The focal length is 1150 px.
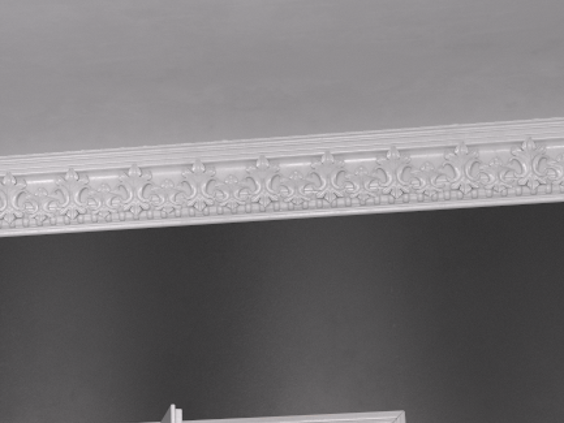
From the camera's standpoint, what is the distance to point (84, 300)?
221 inches

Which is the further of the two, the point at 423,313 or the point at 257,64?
the point at 423,313

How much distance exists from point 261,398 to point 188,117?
1374 mm

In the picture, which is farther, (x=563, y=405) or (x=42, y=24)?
(x=563, y=405)

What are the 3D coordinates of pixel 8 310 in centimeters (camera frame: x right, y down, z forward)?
(-135, 49, 560)

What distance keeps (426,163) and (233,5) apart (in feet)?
4.99

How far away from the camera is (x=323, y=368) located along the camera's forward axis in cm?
543

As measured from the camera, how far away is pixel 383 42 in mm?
4976

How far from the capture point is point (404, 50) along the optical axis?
5049 mm

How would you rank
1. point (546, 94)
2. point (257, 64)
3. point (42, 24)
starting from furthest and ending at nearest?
point (546, 94)
point (257, 64)
point (42, 24)

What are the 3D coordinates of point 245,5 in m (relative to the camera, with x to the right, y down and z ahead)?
(-0.15, -0.81, 4.65)

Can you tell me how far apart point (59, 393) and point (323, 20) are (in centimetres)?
215

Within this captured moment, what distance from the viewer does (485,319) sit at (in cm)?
550

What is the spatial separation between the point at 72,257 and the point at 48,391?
0.69 meters

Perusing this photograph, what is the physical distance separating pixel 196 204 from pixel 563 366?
6.25ft

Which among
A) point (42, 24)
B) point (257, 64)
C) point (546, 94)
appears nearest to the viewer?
point (42, 24)

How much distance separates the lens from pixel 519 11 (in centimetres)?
482

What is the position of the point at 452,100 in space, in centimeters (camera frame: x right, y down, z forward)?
(79, -51, 551)

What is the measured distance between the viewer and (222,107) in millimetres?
5433

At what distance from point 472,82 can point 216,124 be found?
47.2 inches

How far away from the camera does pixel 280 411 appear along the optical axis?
5363mm

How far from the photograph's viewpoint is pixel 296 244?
5677mm

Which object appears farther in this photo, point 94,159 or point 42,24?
point 94,159
